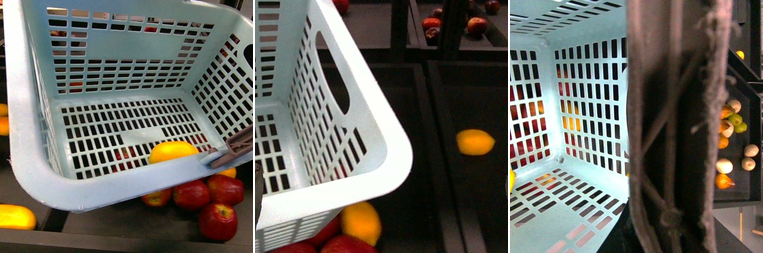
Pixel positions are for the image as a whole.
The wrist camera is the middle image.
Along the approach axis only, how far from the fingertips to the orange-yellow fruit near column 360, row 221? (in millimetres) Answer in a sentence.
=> In the gripper's forward direction, the gap from the tips to the orange-yellow fruit near column 360, row 221 measures 184 mm.
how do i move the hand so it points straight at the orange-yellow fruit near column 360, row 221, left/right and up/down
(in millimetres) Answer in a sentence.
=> To point right at the orange-yellow fruit near column 360, row 221, I need to shift 9 mm to the left and 246 mm down.
